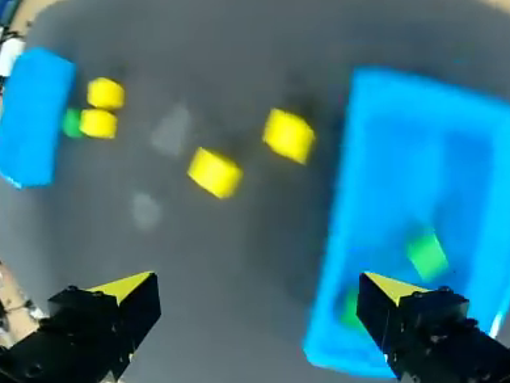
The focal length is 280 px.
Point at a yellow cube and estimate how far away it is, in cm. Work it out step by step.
Location: (287, 135)
Edges: (280, 155), (297, 116)
Apparent span = √((297 - 280)² + (155 - 116)²) = 43 px
Real span ≈ 3.7 cm
Depth = focal length × real span / apparent span = 280 × 3.7 / 43 = 24.1 cm
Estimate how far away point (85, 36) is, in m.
0.365
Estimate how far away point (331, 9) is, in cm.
25.4
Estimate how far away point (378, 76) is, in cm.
17.6
